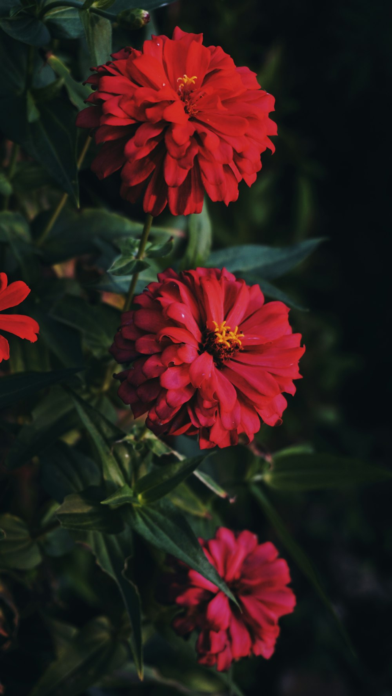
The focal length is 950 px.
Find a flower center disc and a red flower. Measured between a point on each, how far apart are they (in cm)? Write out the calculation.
Flower center disc: at (223, 342), depth ≈ 35.1 cm
Red flower: at (178, 123), depth ≈ 32.4 cm
Difference in the image plane ≈ 7.6 cm
Depth difference = 35.1 − 32.4 = 2.7 cm
Total distance = √(difference in the image plane² + depth difference²) = √(7.6² + 2.7²) = 8.1 cm
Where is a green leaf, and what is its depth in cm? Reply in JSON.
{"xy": [297, 556], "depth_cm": 43.5}
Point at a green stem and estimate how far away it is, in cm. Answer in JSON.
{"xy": [61, 199], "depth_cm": 43.6}
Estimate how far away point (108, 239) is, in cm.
44.7
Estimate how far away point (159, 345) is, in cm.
33.7
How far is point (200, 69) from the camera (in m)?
0.344
